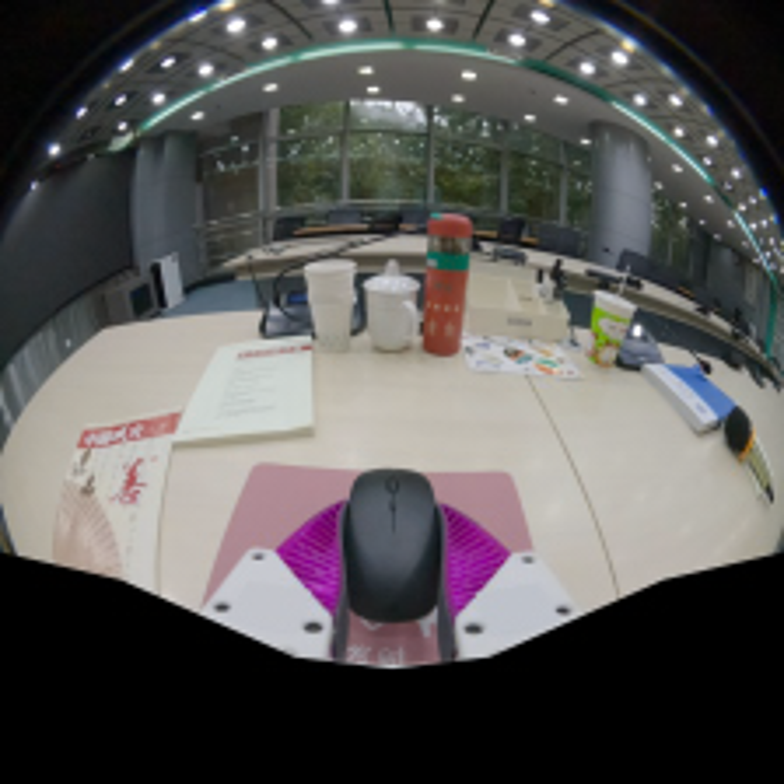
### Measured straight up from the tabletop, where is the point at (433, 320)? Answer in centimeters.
5.9

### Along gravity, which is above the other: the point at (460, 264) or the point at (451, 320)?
point at (460, 264)

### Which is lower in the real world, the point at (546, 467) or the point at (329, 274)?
point at (546, 467)

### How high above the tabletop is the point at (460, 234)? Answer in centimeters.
19.6

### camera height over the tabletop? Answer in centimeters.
23.0

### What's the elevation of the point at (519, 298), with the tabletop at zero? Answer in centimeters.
6.7

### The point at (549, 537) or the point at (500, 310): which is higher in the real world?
point at (500, 310)

